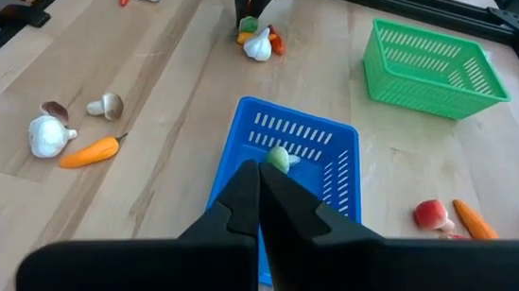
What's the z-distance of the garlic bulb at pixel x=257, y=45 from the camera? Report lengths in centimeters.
Maybe 39.1cm.
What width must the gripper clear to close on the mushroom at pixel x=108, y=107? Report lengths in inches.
Around 1.2in across.
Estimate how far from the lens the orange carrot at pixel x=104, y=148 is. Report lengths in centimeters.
It's about 28.3cm away.
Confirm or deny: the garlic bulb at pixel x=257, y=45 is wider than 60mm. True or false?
False
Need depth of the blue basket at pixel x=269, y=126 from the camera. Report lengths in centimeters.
Its depth is about 29.9cm.
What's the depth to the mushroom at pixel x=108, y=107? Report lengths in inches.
It's roughly 11.8in from the lens.
